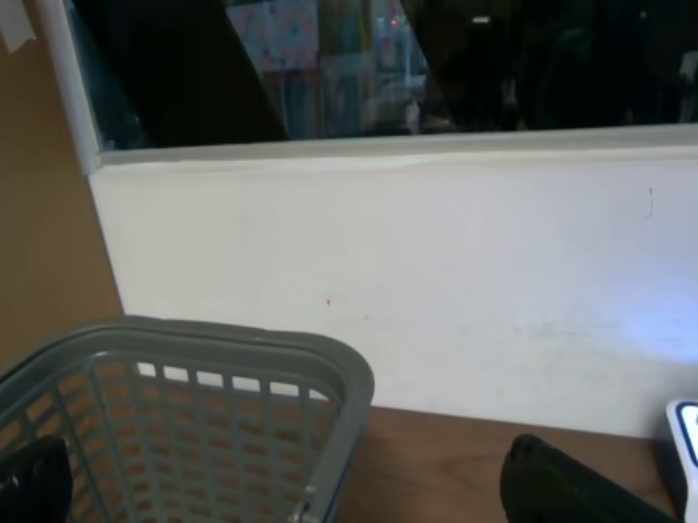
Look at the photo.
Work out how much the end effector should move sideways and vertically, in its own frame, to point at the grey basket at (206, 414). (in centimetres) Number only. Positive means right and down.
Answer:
(-7, 23)
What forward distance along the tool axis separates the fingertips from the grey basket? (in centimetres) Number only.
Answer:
28
